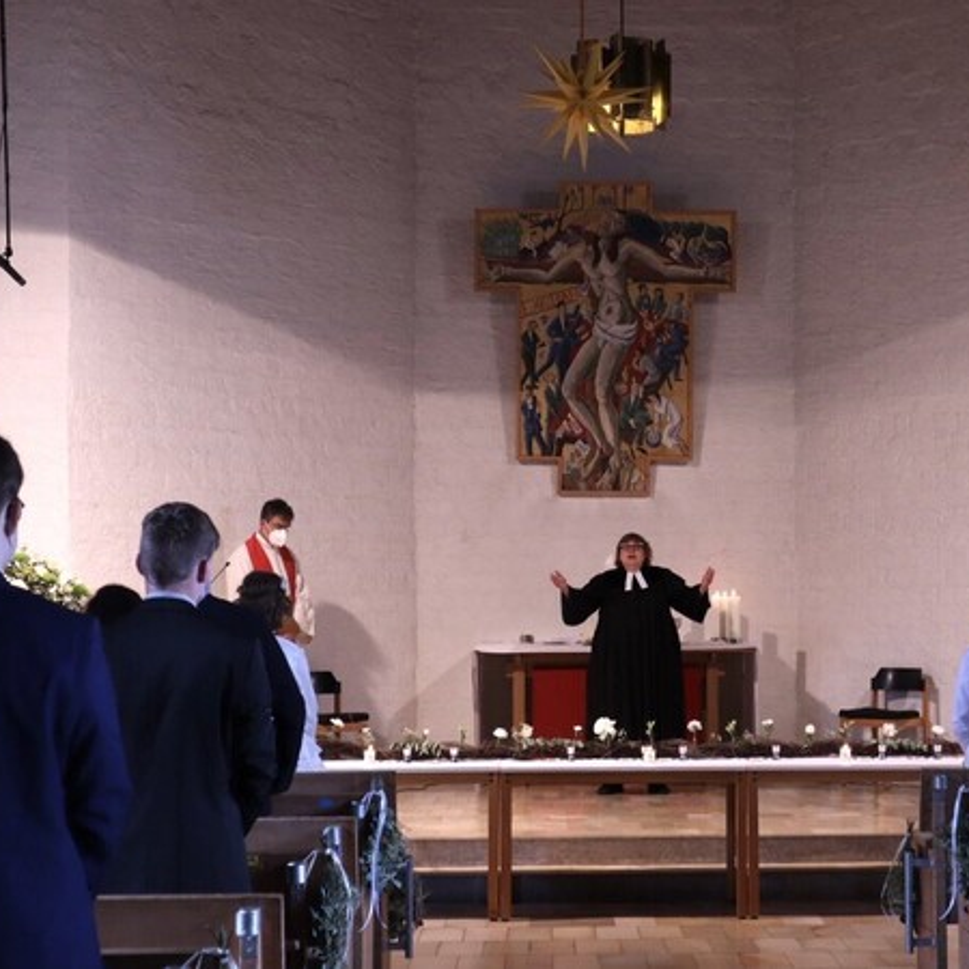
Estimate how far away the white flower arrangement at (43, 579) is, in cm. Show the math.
Opposite edges: (11, 561), (87, 601)
True size: about 38.2 cm
Size in the image = sqrt((87 - 11)^2 + (601 - 561)^2) = 86 px
Focal length: about 1860 px
Depth = focal length * true size / size in the image = 1860 * 38.2 / 86 = 826.2 cm
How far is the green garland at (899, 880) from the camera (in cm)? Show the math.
Opposite edges: (908, 828), (896, 917)
True size: about 32.4 cm
Size in the image = sqrt((908 - 896)^2 + (917 - 828)^2) = 90 px
Depth = focal length * true size / size in the image = 1860 * 32.4 / 90 = 669.6 cm
